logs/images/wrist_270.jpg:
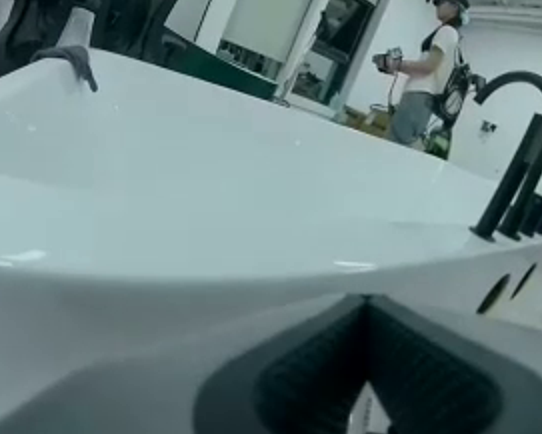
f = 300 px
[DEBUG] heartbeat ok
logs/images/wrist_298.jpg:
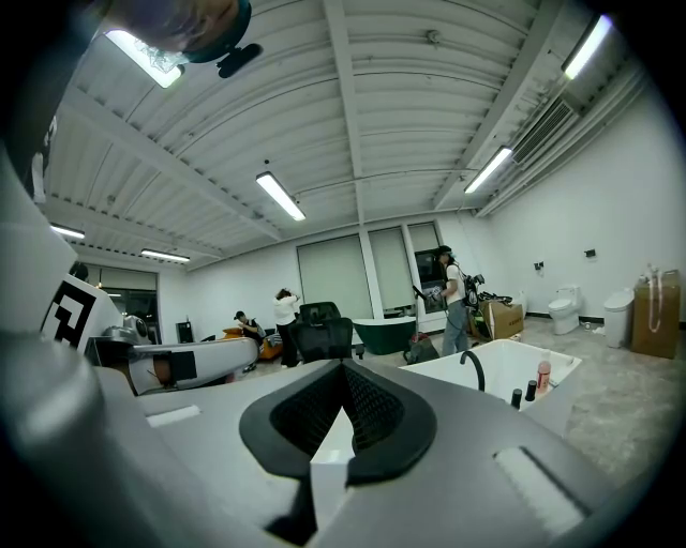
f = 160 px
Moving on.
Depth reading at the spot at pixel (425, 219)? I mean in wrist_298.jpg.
333.2 centimeters
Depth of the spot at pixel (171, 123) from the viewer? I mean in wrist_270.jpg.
49.5 centimeters
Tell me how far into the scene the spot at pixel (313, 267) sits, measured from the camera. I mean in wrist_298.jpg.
367.4 centimeters
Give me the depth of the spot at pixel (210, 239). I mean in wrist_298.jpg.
291.5 centimeters
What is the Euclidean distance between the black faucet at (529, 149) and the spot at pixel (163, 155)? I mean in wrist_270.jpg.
46.4 centimeters
